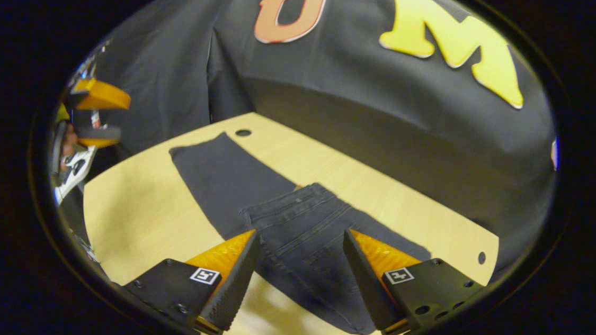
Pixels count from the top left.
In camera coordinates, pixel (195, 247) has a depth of 20.1 cm.
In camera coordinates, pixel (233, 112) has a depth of 66.9 cm.
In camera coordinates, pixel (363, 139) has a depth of 42.9 cm.
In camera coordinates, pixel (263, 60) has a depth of 47.0 cm.
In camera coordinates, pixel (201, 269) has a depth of 6.9 cm.
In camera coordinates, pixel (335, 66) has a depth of 37.7 cm.
